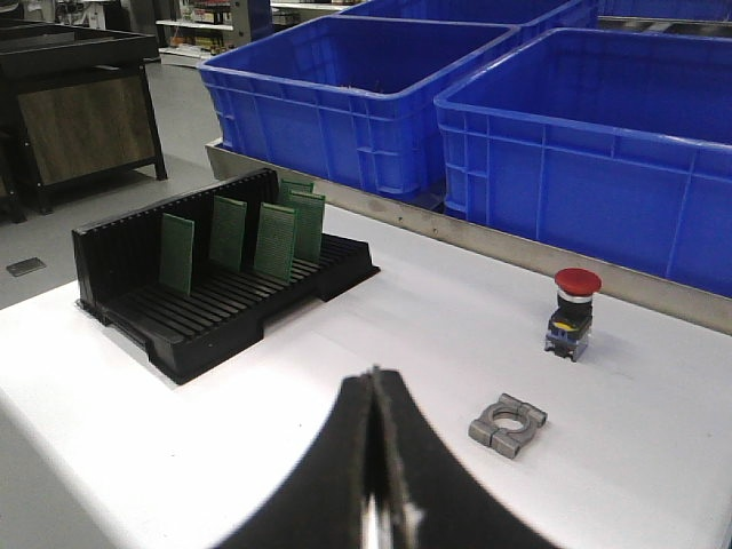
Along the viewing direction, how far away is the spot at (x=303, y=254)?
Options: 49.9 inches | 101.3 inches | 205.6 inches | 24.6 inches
24.6 inches
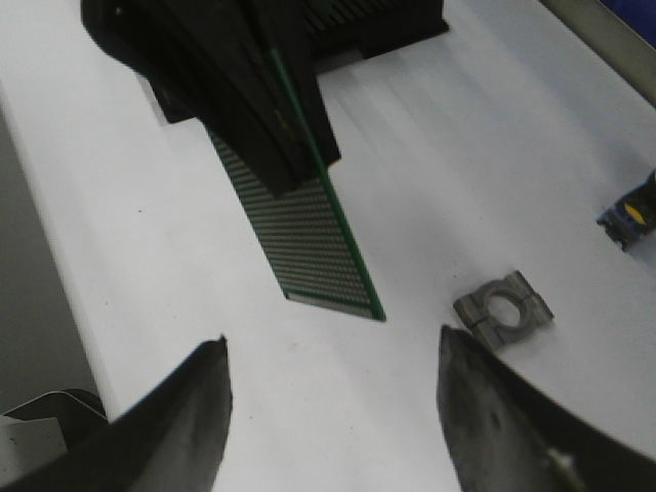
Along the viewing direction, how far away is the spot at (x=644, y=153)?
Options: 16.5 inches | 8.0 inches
16.5 inches
